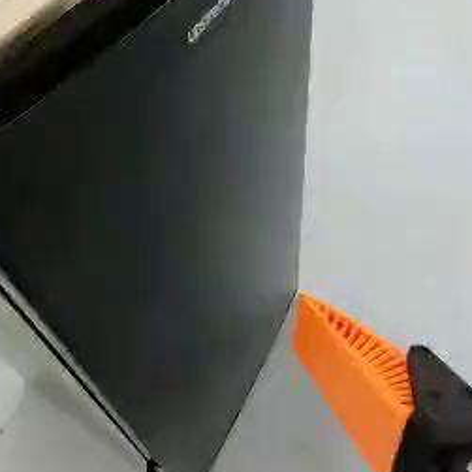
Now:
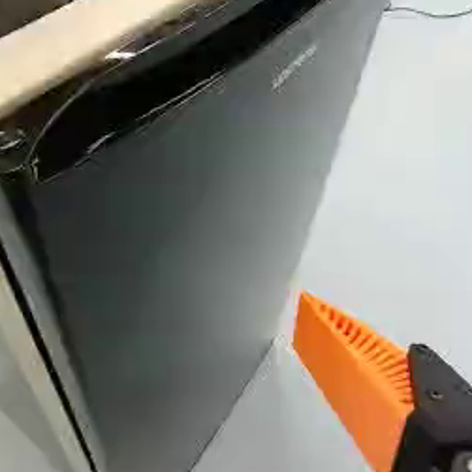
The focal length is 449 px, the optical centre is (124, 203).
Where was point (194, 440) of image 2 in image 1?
[227, 396]
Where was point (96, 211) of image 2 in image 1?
[25, 181]
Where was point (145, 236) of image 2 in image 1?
[91, 198]
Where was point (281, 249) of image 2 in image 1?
[270, 196]
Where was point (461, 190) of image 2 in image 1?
out of view
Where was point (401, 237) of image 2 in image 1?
[415, 166]
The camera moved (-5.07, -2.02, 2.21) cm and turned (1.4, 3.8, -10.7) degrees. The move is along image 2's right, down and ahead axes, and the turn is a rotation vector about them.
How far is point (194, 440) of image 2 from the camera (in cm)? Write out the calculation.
Same point in image 1: (227, 396)
Lens distortion: small
Without the rotation = (227, 396) rotated by (-1.4, -3.8, 10.7) degrees = (159, 420)
Parallax in x = 159 - 194 = -35 px
Pixels from centre = 159 - 124 = 35 px
Depth = (focal length * move right - pixels from centre * move ahead) / parallax = (449 * (-5.07) - 35 * 2.21) / (-35) = (-2276.43 - 77.35) / (-35) = -2353.78 / (-35) = 67.3 cm
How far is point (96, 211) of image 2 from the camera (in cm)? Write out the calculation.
Same point in image 1: (25, 181)
Lens distortion: small
Without the rotation = (25, 181) rotated by (-1.4, -3.8, 10.7) degrees = (-1, 171)
Parallax in x = -1 - 96 = -97 px
Pixels from centre = -1 - 124 = -125 px
Depth = (focal length * move right - pixels from centre * move ahead) / parallax = (449 * (-5.07) - (-125) * 2.21) / (-97) = (-2276.43 - (-276.25)) / (-97) = -2000.18 / (-97) = 20.6 cm
